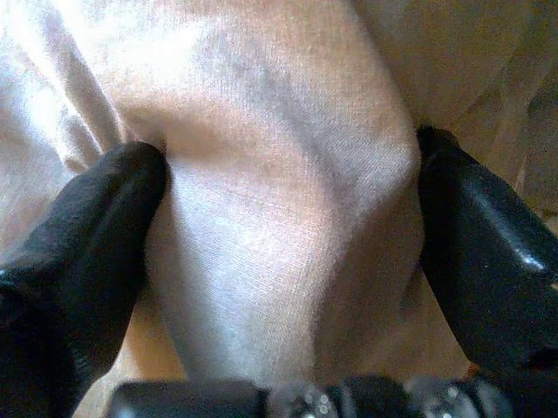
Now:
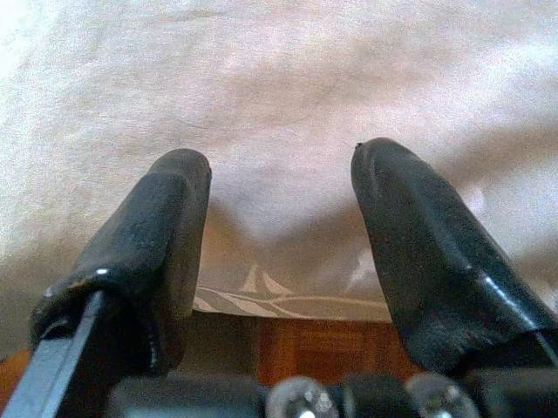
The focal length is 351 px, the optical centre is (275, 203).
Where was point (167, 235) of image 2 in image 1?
on the gripper
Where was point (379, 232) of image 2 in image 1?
on the gripper
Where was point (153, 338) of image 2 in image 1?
on the gripper
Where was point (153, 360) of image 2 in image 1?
on the gripper
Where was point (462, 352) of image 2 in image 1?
on the gripper
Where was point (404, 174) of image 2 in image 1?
on the gripper
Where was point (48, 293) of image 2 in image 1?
out of view
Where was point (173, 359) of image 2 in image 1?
on the gripper
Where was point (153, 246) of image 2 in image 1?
on the gripper
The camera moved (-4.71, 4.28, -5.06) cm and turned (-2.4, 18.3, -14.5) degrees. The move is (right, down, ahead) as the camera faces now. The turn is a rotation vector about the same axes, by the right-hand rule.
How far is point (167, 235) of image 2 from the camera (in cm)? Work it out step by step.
In image 1: it moves with the camera, so can't triangulate
Depth by eye ≈ 6.0 cm
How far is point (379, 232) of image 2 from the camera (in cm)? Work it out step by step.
In image 1: it moves with the camera, so can't triangulate
Depth by eye ≈ 8.3 cm
